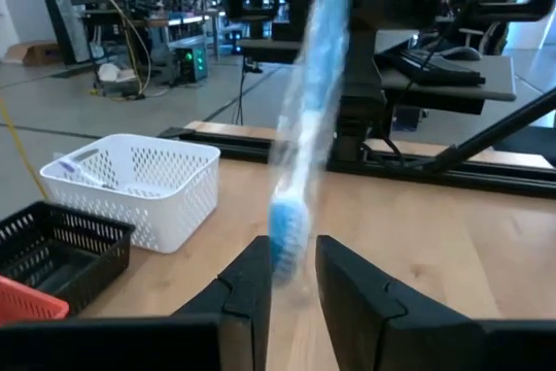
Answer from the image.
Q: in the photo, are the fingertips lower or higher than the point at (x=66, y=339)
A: higher
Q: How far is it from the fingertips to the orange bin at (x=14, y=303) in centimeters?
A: 30.2
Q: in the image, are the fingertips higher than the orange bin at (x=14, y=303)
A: yes
